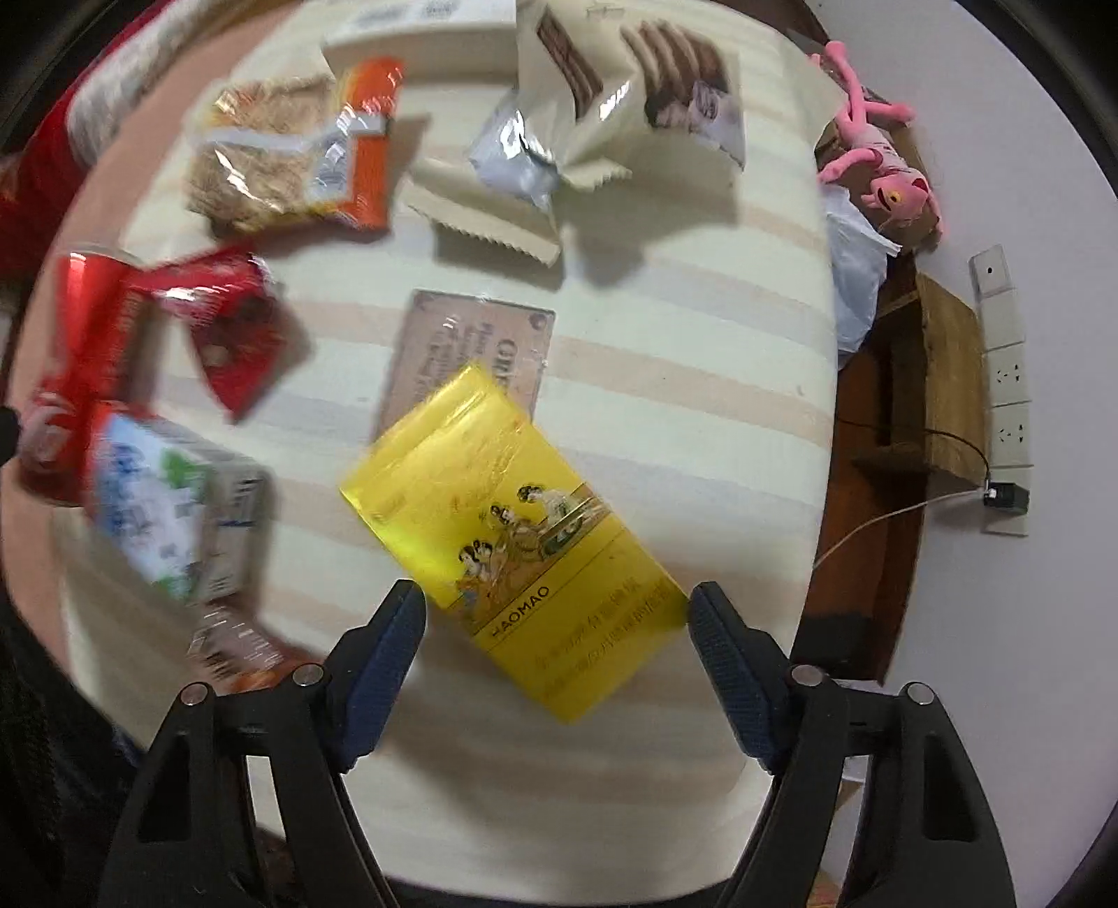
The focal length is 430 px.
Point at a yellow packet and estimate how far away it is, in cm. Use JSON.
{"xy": [506, 540], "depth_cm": 11.2}
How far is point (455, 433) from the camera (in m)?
0.115
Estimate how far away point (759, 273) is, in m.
0.137
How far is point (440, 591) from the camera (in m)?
0.111
